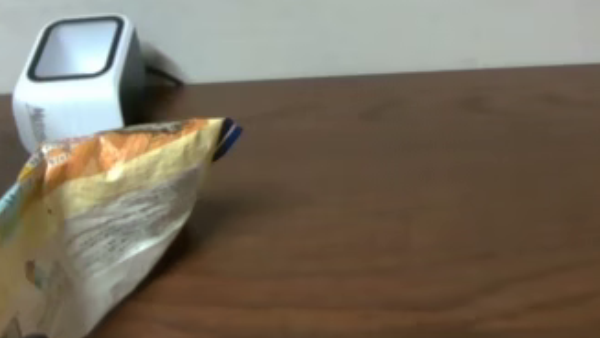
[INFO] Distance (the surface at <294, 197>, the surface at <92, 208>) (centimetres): 15.8
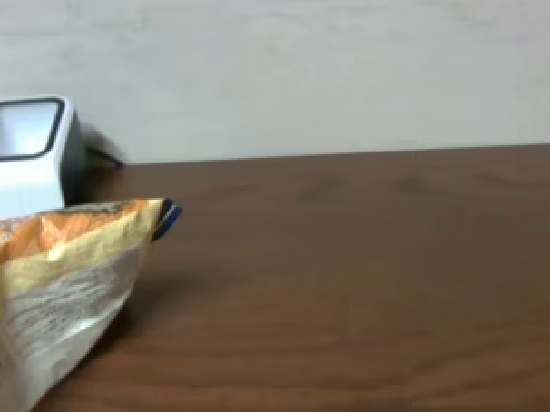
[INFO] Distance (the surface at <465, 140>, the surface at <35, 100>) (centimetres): 41.6
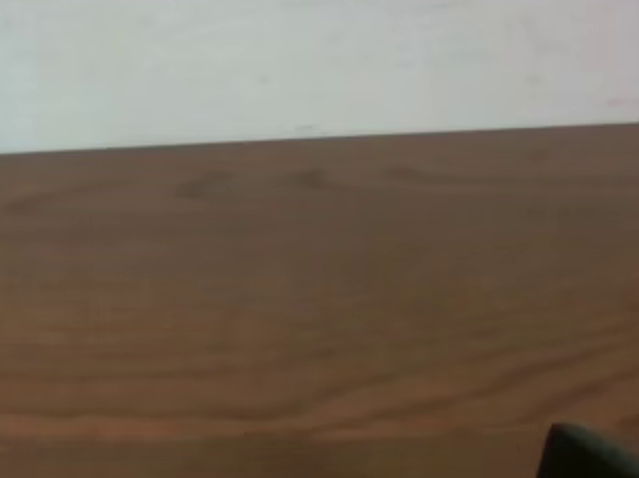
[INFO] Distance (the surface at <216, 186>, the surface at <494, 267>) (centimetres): 20.8
